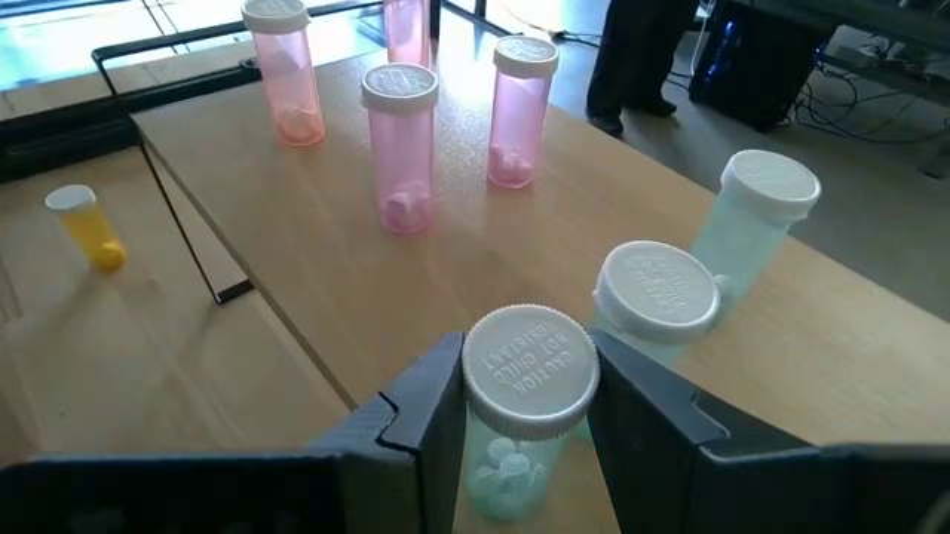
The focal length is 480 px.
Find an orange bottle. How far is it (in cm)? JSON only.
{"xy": [85, 224], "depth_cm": 33.5}
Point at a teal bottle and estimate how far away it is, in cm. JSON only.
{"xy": [518, 423], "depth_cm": 8.2}
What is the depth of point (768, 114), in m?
2.330
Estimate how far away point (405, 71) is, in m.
0.171
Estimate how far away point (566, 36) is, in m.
2.967
